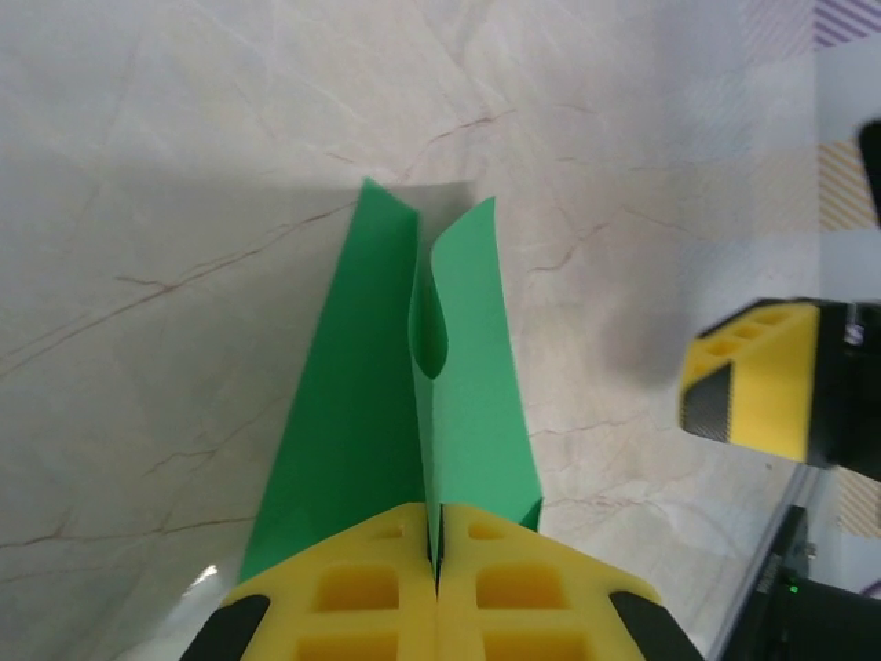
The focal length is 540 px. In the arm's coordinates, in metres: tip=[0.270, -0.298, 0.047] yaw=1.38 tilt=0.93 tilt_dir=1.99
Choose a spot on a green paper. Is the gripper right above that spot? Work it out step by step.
Green paper: pixel (408, 412)
Spot straight below the gripper: (335, 504)
Gap right in the picture ≈ 0.020 m
Gap up in the picture ≈ 0.018 m
Picture right, in the arm's axes = (cos(yaw), sin(yaw)) = (cos(1.38), sin(1.38)) = (0.190, 0.982)
Picture up, in the arm's axes = (-sin(yaw), cos(yaw)) = (-0.982, 0.190)
Move = gap right · picture right + gap up · picture up = 0.020 · (0.190, 0.982) + 0.018 · (-0.982, 0.190) = (-0.014, 0.023) m
Target = tip + move = (0.270, -0.298) + (-0.014, 0.023) = (0.256, -0.275) m
Distance to move = √((-0.014)² + 0.023²) = 0.027 m
Lined up (within 0.02 m)? 0.027 ≥ 0.02, so no
